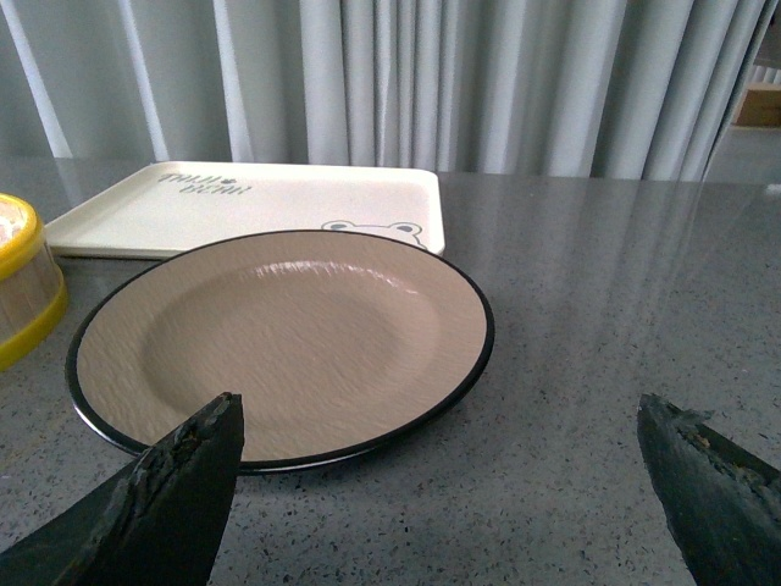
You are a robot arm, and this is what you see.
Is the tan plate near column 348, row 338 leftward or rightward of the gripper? It's left for the tan plate near column 348, row 338.
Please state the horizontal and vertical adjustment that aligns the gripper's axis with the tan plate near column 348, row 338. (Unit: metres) Go 0.035 m left and 0.103 m down.
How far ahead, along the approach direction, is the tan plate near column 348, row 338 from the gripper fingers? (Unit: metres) The tan plate near column 348, row 338: 0.174 m.
